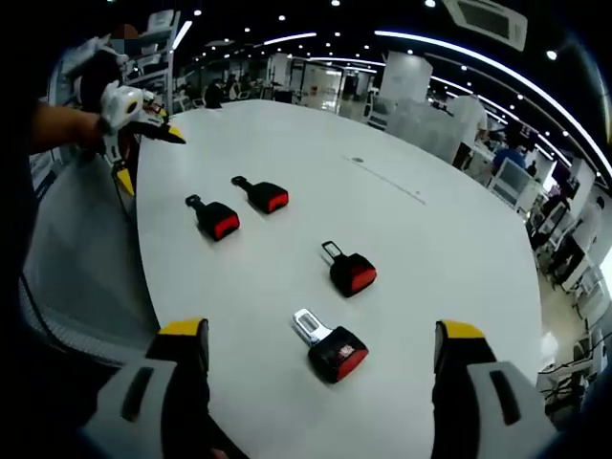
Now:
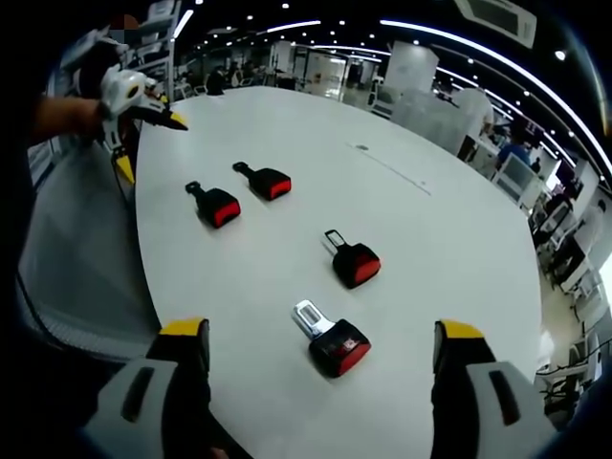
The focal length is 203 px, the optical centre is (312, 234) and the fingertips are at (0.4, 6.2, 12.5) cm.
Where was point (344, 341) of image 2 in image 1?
[342, 347]
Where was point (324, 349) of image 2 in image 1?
[323, 356]
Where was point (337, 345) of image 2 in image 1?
[335, 352]
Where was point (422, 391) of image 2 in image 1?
[420, 396]
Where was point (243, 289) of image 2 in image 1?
[243, 299]
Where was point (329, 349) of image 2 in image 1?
[328, 356]
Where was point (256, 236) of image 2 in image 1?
[255, 248]
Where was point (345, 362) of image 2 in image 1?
[343, 368]
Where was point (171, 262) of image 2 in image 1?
[172, 273]
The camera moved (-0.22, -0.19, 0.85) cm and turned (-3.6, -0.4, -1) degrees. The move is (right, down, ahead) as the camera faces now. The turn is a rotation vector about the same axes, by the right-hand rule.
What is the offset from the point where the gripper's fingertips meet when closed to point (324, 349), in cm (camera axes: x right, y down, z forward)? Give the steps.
Match in image 1: (323, 356)
Lens distortion: too large to triangulate
Depth ≈ 16.5 cm
Right of the camera ≈ 1.1 cm
Down from the camera ≈ 10.6 cm
From the fingertips = (right, down, depth) − fingertips = (1.1, 10.6, 16.5) − (0.4, 6.2, 12.5) = (0.7, 4.4, 4.0) cm
Would the fingertips close on that exact spot? no
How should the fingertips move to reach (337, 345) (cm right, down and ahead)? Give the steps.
Match in image 1: (335, 352)
Lens distortion: too large to triangulate
Depth ≈ 16.8 cm
Right of the camera ≈ 2.3 cm
Down from the camera ≈ 10.4 cm
From the fingertips = (right, down, depth) − fingertips = (2.3, 10.4, 16.8) − (0.4, 6.2, 12.5) = (1.9, 4.2, 4.3) cm
Would the fingertips close on that exact spot? no
